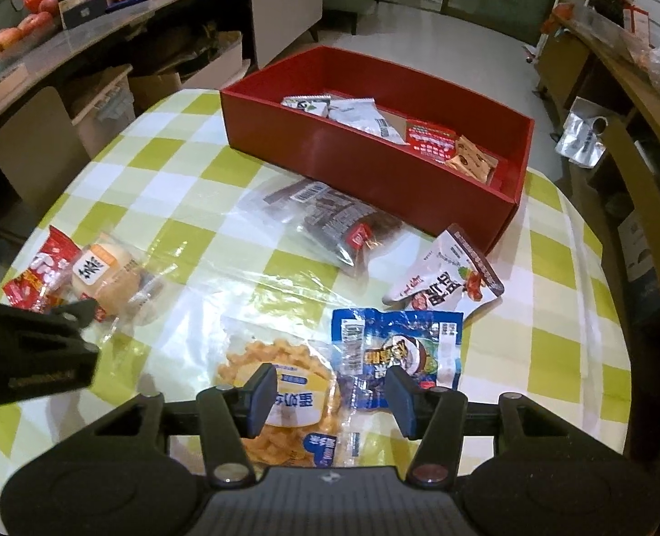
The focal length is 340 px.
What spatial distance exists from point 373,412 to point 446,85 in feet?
1.153

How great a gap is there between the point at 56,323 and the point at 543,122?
135.4cm

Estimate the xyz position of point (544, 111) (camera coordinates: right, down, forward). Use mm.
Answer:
(822, -626, 1020)

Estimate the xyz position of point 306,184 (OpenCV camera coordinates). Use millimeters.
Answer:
(-22, -77, 307)

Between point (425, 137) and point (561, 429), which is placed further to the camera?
point (425, 137)

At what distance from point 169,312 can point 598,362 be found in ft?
1.250

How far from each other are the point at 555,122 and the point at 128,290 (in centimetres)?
138.2

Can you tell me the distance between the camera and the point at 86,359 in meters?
0.106

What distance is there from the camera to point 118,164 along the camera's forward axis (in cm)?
33.7

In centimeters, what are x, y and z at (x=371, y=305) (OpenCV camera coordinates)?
(3.0, 2.7, 24.7)

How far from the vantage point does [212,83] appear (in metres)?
0.642

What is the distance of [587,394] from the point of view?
0.683 feet

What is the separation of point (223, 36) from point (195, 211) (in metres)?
0.622

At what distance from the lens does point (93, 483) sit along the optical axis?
4.0 centimetres

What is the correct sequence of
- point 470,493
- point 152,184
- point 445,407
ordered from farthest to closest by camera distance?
point 152,184 → point 445,407 → point 470,493

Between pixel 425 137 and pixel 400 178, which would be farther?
pixel 425 137

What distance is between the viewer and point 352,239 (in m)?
0.251

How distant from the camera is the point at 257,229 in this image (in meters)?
0.283

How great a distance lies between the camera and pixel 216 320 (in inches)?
9.38

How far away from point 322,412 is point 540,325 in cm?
19.3

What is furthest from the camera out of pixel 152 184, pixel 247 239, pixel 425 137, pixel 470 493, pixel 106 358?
pixel 425 137

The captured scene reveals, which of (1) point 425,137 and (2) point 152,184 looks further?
(1) point 425,137

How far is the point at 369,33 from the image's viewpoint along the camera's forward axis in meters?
1.277
